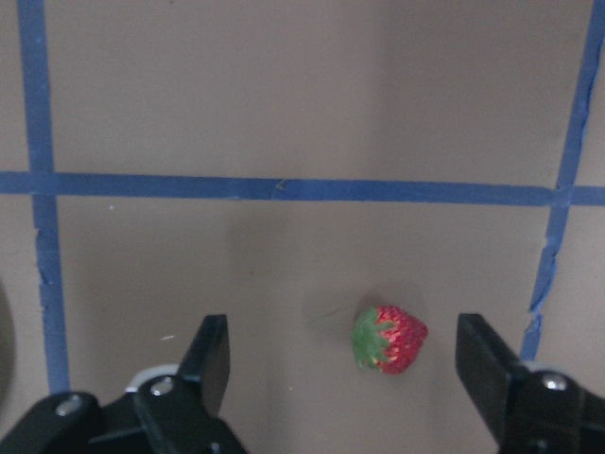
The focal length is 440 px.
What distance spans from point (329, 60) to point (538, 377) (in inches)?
5.55

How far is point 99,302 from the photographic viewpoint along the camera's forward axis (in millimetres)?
203

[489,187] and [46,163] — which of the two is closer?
[46,163]

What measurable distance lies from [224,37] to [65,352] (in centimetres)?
16.0

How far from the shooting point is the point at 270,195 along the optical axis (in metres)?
0.199

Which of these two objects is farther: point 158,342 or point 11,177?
point 158,342

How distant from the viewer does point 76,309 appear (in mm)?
202

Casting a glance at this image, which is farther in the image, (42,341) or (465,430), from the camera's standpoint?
(465,430)

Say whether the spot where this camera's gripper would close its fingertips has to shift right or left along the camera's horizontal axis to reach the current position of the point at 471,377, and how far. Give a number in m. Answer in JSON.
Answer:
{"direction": "right", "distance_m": 0.038}

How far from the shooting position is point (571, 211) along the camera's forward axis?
0.719 feet

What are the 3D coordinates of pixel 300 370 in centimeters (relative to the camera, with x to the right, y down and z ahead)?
(-0.5, 7.4, 22.5)

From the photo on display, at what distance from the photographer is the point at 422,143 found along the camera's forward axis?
0.659ft

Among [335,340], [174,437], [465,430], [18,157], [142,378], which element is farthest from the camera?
[465,430]

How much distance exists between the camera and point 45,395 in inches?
8.32

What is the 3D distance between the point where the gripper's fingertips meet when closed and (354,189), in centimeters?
7.1

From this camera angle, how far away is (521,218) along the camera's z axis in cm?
21.7

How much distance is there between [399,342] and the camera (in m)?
0.197

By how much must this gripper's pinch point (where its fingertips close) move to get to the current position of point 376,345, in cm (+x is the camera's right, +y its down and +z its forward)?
(1.8, 1.5, 4.0)

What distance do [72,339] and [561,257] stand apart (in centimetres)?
24.2

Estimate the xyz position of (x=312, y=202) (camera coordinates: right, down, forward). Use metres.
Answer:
(0.001, -0.010, 0.202)

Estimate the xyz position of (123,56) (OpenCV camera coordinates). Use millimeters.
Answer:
(-75, -68, 177)

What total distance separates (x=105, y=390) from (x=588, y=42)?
0.277 metres

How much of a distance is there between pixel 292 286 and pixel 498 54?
0.458 ft

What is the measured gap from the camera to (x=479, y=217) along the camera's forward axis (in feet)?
0.702

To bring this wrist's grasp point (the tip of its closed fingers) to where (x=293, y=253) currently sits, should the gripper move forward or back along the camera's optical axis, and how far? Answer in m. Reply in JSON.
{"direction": "forward", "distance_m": 0.048}

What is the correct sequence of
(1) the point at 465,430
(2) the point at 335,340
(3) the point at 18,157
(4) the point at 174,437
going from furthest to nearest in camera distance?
(1) the point at 465,430, (2) the point at 335,340, (3) the point at 18,157, (4) the point at 174,437

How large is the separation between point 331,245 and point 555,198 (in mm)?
112
